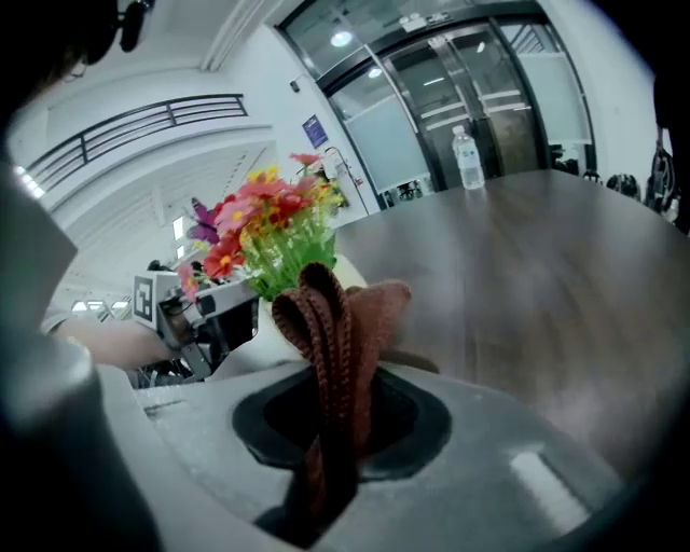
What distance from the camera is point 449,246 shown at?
23.6 centimetres

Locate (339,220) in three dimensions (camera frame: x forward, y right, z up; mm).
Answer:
(2542, -135, 916)

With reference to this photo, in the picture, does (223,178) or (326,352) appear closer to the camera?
(326,352)

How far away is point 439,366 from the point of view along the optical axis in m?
0.11

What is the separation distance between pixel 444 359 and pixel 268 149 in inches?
133.72

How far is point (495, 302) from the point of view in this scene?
0.408 feet

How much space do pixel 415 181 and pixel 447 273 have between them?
8.067 feet

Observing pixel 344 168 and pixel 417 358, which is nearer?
pixel 417 358

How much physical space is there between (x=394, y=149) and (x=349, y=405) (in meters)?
2.62

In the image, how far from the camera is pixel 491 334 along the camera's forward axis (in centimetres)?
10.5

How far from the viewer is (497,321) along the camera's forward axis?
10.9 centimetres

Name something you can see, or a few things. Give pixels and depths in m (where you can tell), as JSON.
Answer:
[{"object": "pot", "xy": [272, 343]}, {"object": "bottle", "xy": [466, 160], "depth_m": 0.355}, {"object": "cloth", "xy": [334, 322]}]

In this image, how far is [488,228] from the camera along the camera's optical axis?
0.22 metres

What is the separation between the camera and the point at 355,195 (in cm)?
218.4

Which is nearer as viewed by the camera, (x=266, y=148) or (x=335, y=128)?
(x=335, y=128)

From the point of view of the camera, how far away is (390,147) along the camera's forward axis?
1.85 meters

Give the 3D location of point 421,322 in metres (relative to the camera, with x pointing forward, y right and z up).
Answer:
(0.153, 0.074, -0.046)

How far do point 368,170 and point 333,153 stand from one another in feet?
1.94
